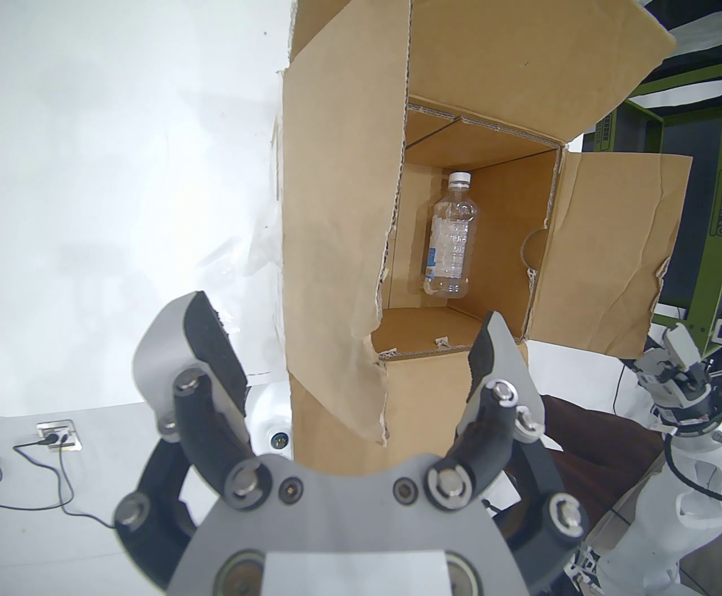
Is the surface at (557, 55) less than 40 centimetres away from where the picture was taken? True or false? true
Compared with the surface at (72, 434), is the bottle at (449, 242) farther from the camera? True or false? false
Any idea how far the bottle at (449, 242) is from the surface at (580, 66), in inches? 9.0 inches
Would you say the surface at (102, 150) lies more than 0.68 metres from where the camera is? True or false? false
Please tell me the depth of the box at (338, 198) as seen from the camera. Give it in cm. 14.5 centimetres
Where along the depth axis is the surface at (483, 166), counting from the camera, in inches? 15.1 inches
